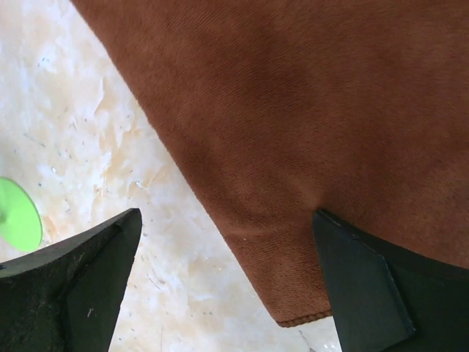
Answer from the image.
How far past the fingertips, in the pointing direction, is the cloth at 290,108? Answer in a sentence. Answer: The remaining forward travel before the fingers are even with the cloth at 290,108 is 28 mm.
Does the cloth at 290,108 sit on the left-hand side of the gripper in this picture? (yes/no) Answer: no
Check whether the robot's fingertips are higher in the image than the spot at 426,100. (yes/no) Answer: No.
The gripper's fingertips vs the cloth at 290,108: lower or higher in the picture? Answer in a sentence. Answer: In the picture, the gripper's fingertips appear lower than the cloth at 290,108.
